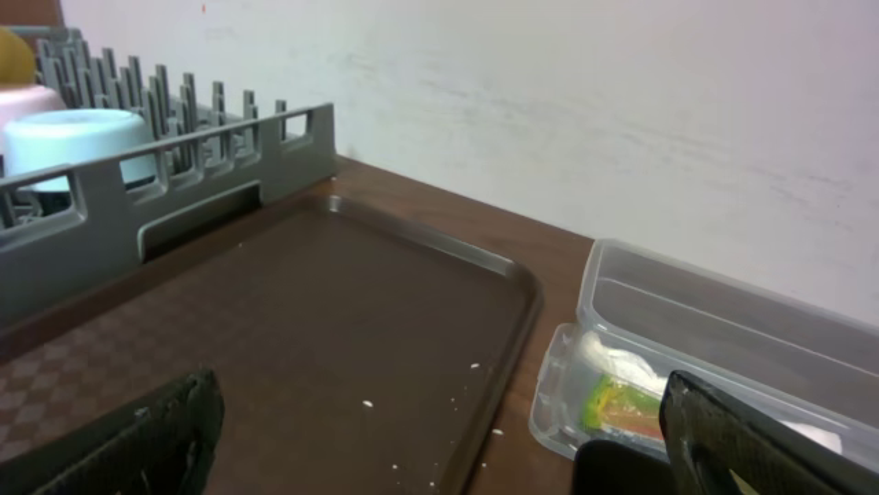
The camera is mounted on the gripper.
gripper-frame in-plane end effector move to the white bowl at column 69, row 136: Left: 0.288 m / up: 0.006 m.
tool tip to the brown serving tray at column 355, row 321: 0.286 m.
